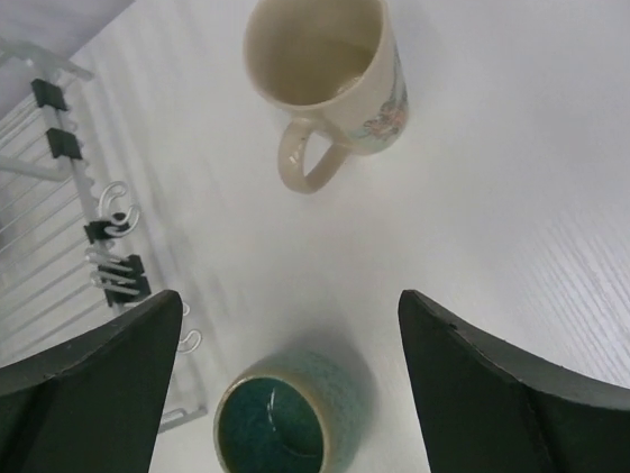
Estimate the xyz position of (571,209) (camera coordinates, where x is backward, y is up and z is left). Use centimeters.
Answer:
(-32.7, 2.0, -18.8)

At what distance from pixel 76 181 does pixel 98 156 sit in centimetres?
9.7

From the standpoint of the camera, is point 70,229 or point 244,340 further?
point 70,229

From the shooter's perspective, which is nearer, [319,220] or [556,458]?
[556,458]

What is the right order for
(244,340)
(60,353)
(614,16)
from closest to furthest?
(60,353), (614,16), (244,340)

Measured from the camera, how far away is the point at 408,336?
5.46 inches

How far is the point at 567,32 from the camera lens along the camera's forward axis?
13.40 inches

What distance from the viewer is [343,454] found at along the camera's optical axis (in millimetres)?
306

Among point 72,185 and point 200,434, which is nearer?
point 200,434

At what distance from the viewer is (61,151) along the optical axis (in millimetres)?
416

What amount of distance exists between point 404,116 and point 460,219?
95 mm

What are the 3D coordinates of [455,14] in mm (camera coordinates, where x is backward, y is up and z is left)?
(-373, 187, -118)

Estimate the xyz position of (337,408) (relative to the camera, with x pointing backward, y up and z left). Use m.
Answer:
(-0.312, -0.122, -0.016)

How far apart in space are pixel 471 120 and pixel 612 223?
5.01 inches

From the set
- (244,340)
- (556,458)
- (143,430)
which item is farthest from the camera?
(244,340)

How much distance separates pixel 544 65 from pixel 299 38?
0.630ft

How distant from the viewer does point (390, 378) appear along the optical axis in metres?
0.362

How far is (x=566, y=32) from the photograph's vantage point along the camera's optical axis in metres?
0.341

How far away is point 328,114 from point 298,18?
0.077 meters

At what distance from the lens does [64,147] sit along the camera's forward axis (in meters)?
0.419

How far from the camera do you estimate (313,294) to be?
393 mm

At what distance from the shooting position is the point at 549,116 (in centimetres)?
33.9

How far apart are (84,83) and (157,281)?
0.272 metres
